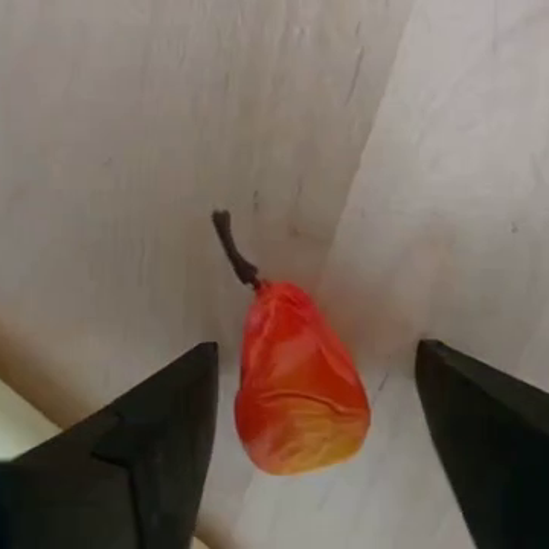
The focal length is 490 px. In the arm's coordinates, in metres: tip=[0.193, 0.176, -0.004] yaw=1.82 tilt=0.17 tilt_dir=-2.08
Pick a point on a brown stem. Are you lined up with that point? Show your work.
Brown stem: pixel (232, 250)
Spot straight below the gripper: (316, 361)
Offset right in the picture ≈ -0.019 m
Offset up in the picture ≈ 0.024 m
Picture right, in the arm's axes = (cos(yaw), sin(yaw)) = (cos(1.82), sin(1.82)) = (-0.247, 0.969)
Picture up, in the arm's axes = (-sin(yaw), cos(yaw)) = (-0.969, -0.247)
Move = offset right × picture right + offset up × picture up = -0.019 × (-0.247, 0.969) + 0.024 × (-0.969, -0.247) = (-0.019, -0.024) m
Goal = tip + move = (0.193, 0.176) + (-0.019, -0.024) = (0.174, 0.152) m
Length of the move = √((-0.019)² + (-0.024)²) = 0.031 m
Lined up (within 0.02 m)? 0.031 ≥ 0.02, so no
